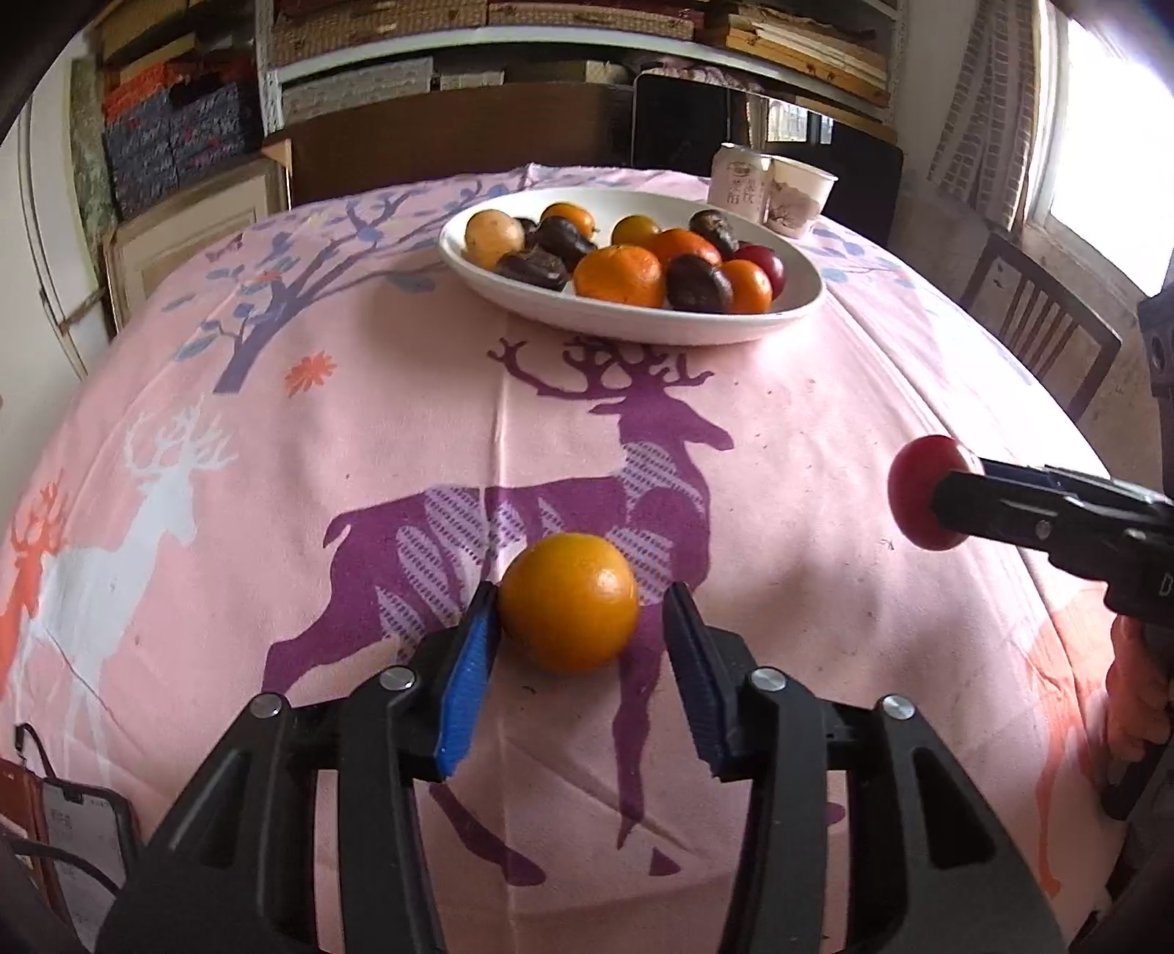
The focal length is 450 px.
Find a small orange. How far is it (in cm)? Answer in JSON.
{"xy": [569, 604], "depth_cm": 10.6}
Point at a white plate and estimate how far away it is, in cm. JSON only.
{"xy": [588, 316], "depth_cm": 19.1}
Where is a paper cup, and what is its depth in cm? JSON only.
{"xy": [797, 194], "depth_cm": 35.7}
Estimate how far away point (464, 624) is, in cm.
9.9
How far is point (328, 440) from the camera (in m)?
0.17
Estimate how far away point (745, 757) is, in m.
0.06
